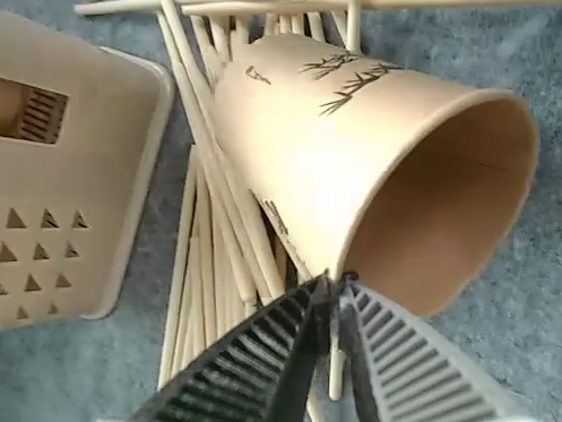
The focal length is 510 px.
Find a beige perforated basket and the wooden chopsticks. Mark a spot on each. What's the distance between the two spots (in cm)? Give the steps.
Beige perforated basket: pixel (92, 162), depth ≈ 23.9 cm
Wooden chopsticks: pixel (212, 178), depth ≈ 24.0 cm
Offset in the image plane ≈ 5.6 cm
Depth offset = 24.0 - 23.9 = 0.1 cm
Total distance = √(offset in the image plane² + depth offset²) = √(5.6² + 0.1²) = 5.6 cm
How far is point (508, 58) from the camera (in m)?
0.20
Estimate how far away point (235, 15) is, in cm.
23.7
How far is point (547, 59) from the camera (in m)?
0.19
